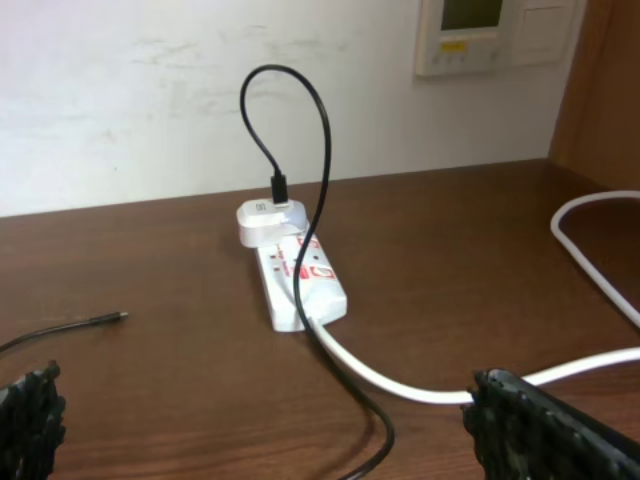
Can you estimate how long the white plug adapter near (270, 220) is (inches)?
Approximately 2.7 inches.

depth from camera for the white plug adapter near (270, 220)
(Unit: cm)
The white plug adapter near (270, 220) sits about 42.6 centimeters away.

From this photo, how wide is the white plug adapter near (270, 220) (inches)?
About 1.8 inches, judging by the image.

